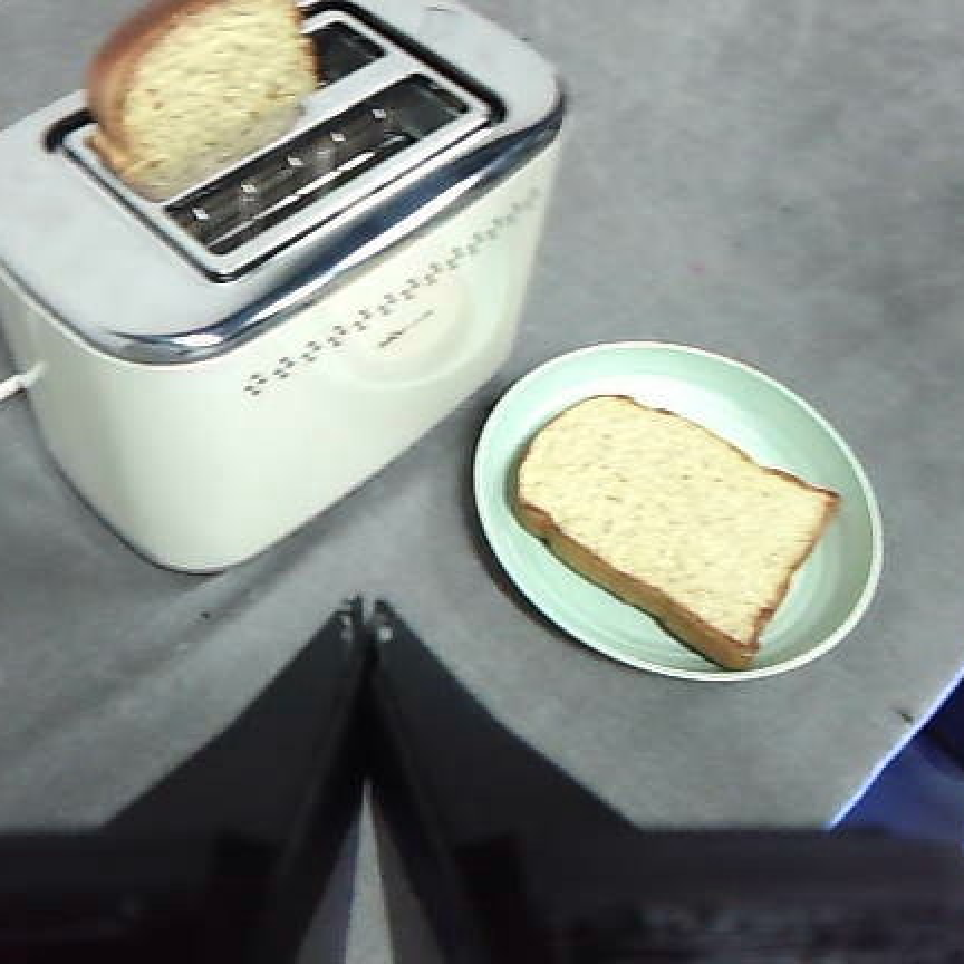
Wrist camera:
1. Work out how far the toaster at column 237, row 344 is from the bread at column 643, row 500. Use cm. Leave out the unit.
24.1
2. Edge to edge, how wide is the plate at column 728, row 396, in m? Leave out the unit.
0.200
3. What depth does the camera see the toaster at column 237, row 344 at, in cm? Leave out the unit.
36.4
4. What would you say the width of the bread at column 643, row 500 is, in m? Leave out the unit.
0.139
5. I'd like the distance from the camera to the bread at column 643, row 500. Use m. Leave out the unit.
0.504
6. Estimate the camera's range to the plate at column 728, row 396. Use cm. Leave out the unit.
56.7
